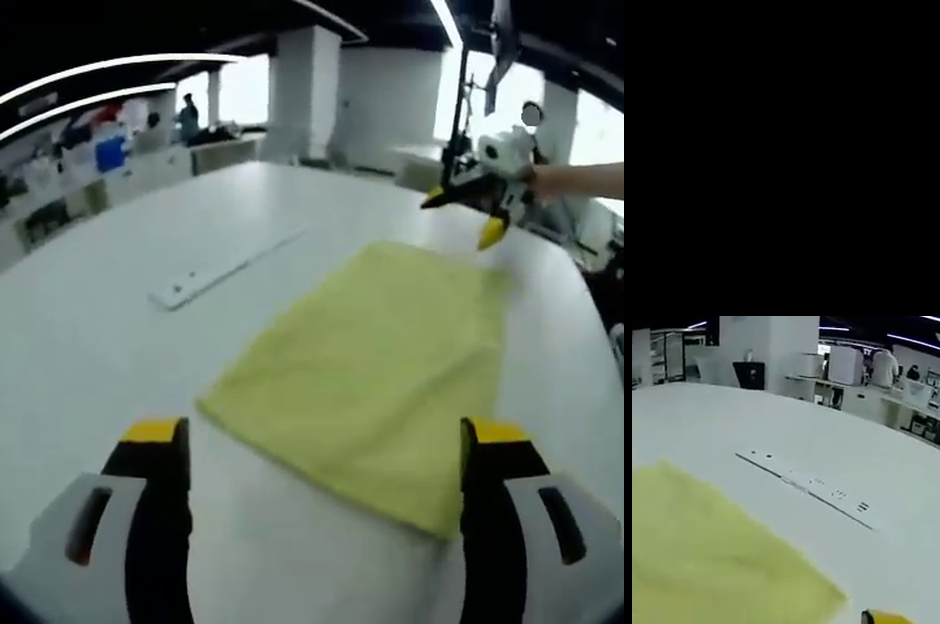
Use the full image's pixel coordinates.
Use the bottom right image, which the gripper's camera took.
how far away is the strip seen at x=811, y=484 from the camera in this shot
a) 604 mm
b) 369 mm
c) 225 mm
b
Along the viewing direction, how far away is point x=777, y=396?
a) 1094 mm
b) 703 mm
a
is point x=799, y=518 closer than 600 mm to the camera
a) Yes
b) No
a
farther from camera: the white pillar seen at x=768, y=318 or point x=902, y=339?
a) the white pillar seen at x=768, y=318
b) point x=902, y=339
b
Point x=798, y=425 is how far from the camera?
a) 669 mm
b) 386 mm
a
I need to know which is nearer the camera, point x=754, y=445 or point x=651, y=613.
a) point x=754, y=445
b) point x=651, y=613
b
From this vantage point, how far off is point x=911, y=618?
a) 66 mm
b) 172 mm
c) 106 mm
b
